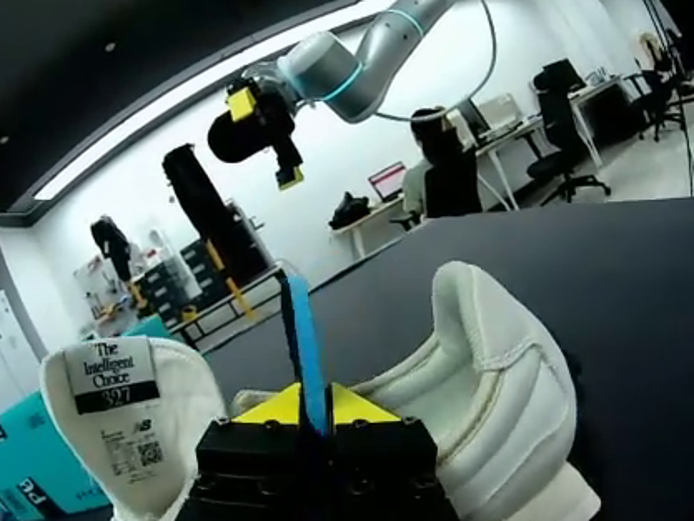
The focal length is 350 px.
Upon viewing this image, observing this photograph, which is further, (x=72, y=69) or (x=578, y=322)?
(x=72, y=69)

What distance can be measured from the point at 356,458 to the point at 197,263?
2.839m

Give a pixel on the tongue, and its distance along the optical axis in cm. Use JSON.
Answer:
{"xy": [122, 410], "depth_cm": 11.4}

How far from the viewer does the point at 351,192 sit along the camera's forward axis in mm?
3169

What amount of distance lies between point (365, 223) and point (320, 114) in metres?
1.150

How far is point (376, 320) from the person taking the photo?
48.1cm

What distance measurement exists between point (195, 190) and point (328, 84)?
1.875 meters

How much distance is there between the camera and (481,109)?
3253mm

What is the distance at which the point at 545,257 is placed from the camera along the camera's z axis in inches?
14.13

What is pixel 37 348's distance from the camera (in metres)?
2.196

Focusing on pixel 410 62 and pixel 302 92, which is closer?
pixel 302 92

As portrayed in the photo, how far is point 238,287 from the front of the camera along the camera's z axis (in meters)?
2.480

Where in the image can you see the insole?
(305, 343)

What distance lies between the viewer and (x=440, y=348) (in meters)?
0.145

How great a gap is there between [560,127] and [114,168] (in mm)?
4097

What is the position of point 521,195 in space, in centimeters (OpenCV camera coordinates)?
(190.3, -68.4, 343.2)

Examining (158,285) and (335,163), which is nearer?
(158,285)

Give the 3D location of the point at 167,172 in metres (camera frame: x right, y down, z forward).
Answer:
(-1.194, -0.590, 2.079)

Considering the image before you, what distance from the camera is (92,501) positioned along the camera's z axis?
257mm
